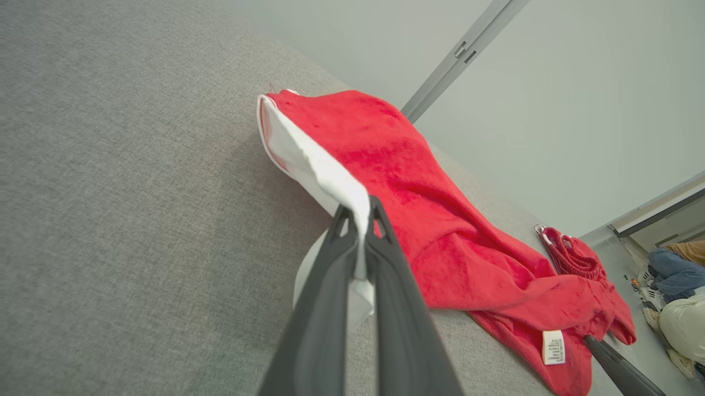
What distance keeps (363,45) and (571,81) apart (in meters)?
0.548

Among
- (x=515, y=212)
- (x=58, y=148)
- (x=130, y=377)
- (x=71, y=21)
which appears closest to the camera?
(x=130, y=377)

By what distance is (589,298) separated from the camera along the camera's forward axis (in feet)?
0.897

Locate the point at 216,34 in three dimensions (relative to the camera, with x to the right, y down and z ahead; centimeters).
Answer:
(-14.2, -16.1, 27.7)

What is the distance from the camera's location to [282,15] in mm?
612

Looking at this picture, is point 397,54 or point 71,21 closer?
point 71,21

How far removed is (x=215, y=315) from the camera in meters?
0.134

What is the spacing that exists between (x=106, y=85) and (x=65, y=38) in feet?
0.170

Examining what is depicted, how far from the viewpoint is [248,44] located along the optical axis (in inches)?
11.87

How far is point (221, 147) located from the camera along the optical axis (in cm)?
19.0

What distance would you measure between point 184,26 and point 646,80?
1025 mm

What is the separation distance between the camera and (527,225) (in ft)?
1.555

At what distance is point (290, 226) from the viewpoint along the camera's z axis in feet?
0.601

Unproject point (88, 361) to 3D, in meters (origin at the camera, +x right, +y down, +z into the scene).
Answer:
(-0.107, 0.070, 0.103)

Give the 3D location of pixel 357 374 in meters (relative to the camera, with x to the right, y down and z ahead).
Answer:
(0.003, 0.109, 0.156)

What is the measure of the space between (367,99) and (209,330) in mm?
213

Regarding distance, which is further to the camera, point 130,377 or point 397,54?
point 397,54

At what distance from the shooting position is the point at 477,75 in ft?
2.261

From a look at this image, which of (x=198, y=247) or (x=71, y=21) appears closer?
(x=198, y=247)

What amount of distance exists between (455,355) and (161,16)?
390 mm

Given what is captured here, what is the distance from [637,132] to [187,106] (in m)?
1.128

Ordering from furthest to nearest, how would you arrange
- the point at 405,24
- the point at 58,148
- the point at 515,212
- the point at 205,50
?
the point at 405,24
the point at 515,212
the point at 205,50
the point at 58,148

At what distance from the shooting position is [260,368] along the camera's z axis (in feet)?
0.439
